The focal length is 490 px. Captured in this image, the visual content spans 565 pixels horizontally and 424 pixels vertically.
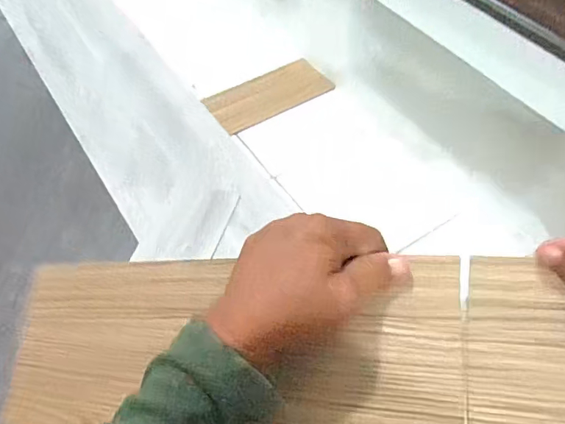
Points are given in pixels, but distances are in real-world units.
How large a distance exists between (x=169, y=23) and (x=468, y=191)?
0.939 meters

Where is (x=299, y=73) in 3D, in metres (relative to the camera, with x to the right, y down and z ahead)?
(0.042, -0.354, 1.250)

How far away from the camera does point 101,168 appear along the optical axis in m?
1.097

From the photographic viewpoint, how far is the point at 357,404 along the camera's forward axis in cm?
30.3

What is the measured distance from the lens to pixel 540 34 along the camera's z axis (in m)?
0.706

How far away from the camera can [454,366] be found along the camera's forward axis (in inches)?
11.62

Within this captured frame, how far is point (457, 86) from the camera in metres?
0.944

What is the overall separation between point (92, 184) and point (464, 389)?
0.959m

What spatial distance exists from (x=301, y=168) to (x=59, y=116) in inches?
24.30

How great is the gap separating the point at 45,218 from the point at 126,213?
0.171 metres

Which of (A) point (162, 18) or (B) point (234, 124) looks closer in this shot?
(B) point (234, 124)

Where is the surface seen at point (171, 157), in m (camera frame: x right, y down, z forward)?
(-0.249, -0.122, 1.103)

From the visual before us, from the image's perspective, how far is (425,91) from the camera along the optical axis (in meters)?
1.016

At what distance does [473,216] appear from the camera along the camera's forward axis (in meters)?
0.975

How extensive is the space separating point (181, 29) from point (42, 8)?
432 millimetres

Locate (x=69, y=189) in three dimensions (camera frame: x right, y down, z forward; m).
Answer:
(-0.465, -0.049, 1.069)

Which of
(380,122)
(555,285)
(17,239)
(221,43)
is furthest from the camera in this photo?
(221,43)

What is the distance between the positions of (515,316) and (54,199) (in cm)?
98.8

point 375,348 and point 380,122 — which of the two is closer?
point 375,348

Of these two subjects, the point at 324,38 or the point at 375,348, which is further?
the point at 324,38

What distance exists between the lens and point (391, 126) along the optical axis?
1.104m

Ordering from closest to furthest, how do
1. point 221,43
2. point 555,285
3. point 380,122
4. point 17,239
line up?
point 555,285
point 17,239
point 380,122
point 221,43

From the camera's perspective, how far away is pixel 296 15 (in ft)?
4.101
